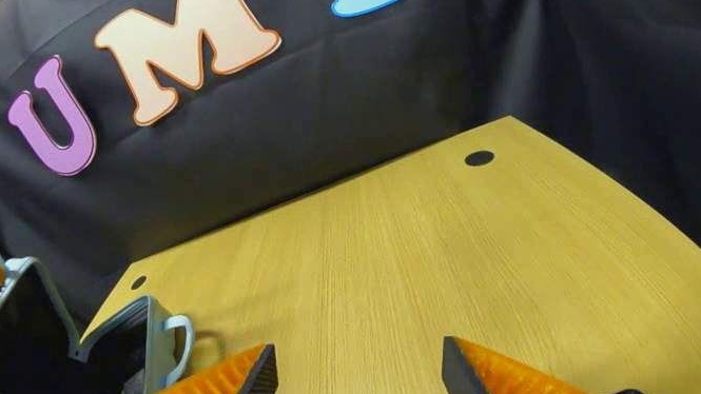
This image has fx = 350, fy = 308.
Query: Relative to the camera, is the surface at column 485, row 314 nearer than the surface at column 377, row 7?
Result: yes
Query: Checking: how far is the surface at column 348, row 280 from my camera right now? (in inches)
Result: approximately 19.3 inches
Query: In this picture, how far from the camera is the surface at column 435, row 370? (in inches)
Result: approximately 11.8 inches
